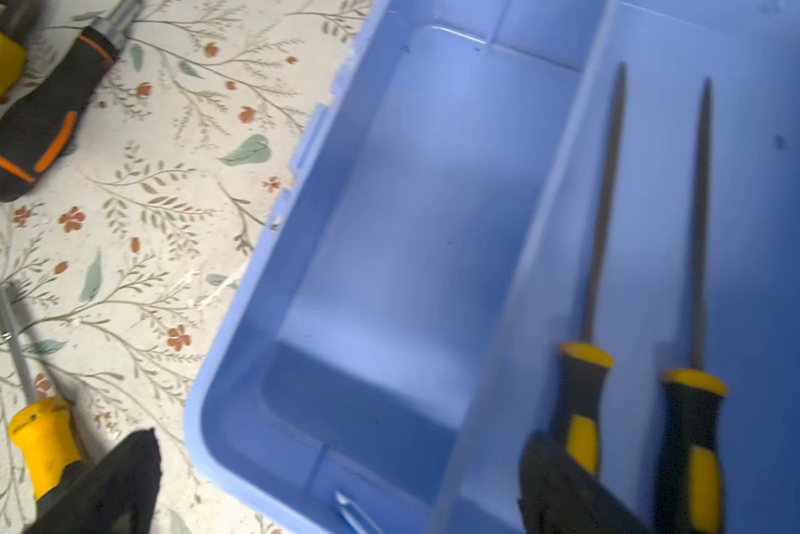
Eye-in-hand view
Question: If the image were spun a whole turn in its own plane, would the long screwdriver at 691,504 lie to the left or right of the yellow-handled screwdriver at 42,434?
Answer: right

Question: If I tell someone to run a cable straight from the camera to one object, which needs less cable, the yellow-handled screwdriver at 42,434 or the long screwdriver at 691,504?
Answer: the long screwdriver

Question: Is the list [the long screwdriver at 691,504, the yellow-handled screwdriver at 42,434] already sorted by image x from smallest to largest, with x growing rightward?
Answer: no

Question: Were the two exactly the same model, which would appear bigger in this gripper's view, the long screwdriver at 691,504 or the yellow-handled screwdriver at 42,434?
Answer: the long screwdriver

